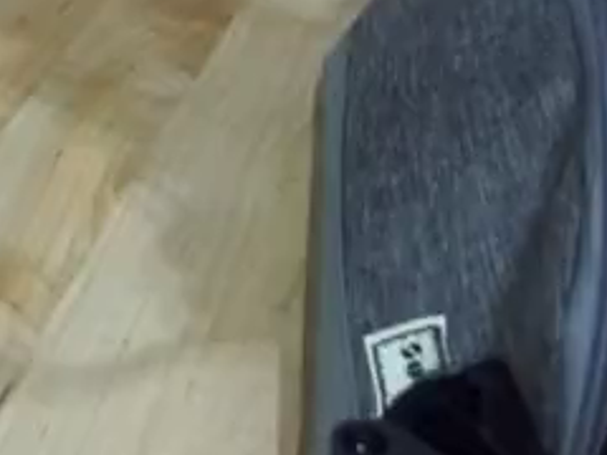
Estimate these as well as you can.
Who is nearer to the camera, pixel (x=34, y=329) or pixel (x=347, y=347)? pixel (x=347, y=347)
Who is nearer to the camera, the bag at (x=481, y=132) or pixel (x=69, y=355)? the bag at (x=481, y=132)
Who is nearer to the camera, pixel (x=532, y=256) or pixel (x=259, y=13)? pixel (x=532, y=256)
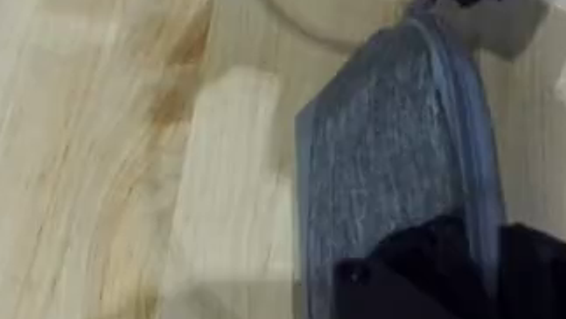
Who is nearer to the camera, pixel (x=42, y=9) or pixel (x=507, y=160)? pixel (x=507, y=160)
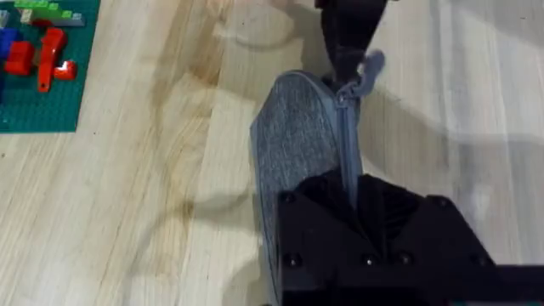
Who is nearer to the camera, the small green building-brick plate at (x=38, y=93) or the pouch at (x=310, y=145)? the pouch
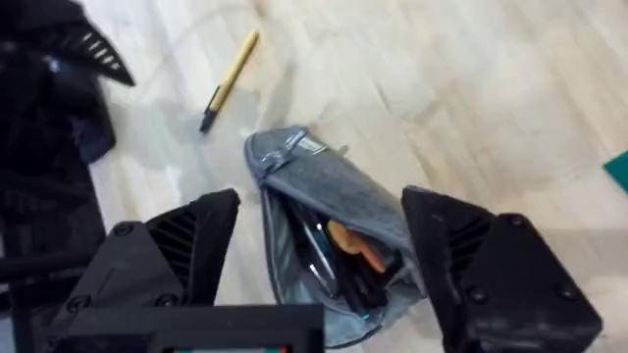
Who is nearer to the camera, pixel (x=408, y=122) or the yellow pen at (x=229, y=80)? pixel (x=408, y=122)
